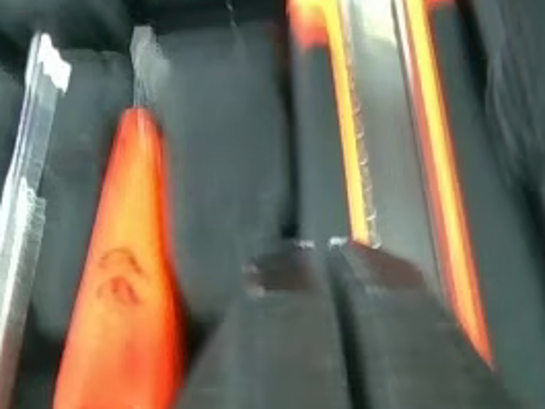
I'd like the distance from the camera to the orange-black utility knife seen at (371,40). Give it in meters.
0.138
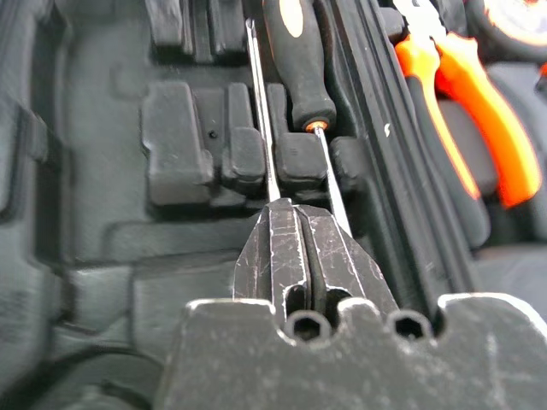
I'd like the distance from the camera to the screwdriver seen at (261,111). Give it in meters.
0.130
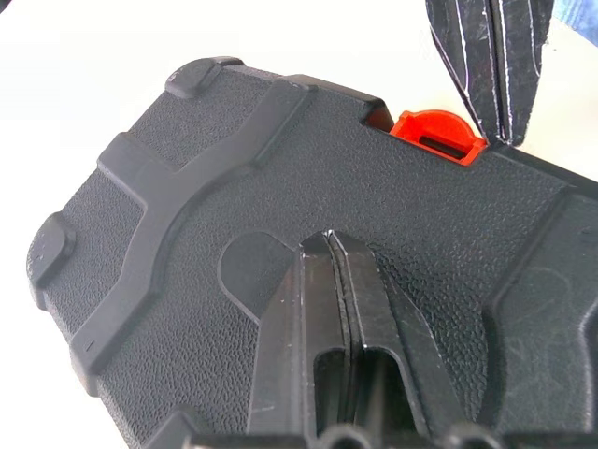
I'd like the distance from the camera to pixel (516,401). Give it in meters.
0.081
